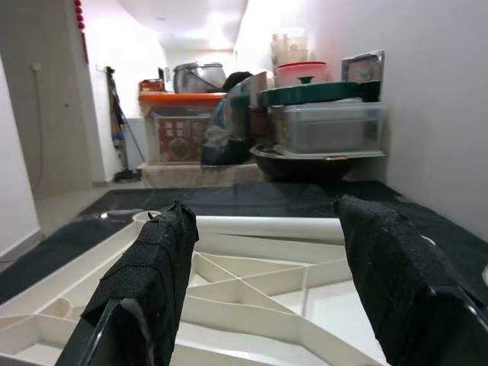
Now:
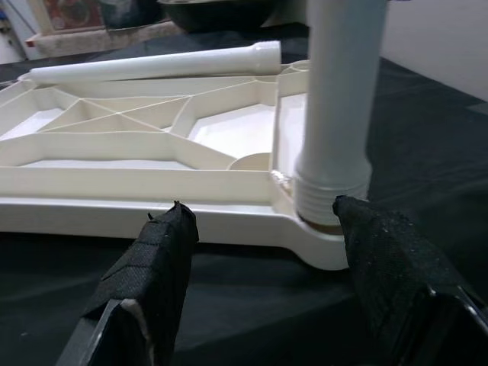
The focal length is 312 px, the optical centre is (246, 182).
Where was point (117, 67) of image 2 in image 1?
[220, 222]
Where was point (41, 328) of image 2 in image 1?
out of view
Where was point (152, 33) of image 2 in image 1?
[238, 172]
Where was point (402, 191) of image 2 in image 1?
out of view
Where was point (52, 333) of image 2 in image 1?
out of view
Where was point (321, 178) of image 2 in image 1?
out of view
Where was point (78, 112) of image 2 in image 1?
hidden
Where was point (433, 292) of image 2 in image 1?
on the gripper
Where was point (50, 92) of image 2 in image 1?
hidden
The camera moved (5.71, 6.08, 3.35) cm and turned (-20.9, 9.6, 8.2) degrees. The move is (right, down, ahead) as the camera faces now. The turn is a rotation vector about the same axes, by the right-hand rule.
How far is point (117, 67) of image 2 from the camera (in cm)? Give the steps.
Match in image 1: (220, 222)
Lens distortion: small
Without the rotation = (220, 222) rotated by (20.9, -9.6, -8.2) degrees = (163, 114)
Parallax in y = 114 - 67 = 47 px
Pixels from centre = 114 - 182 = -68 px
Depth = (focal length × move down - pixels from centre × move ahead) / parallax = (312 × 6.08 - (-68) × 3.35) / 47 = (1896.96 - (-227.8)) / 47 = 2124.76 / 47 = 45.2 cm
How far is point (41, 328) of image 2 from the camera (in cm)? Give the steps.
Match in image 1: out of view, so can't triangulate
Depth ≈ 19.1 cm
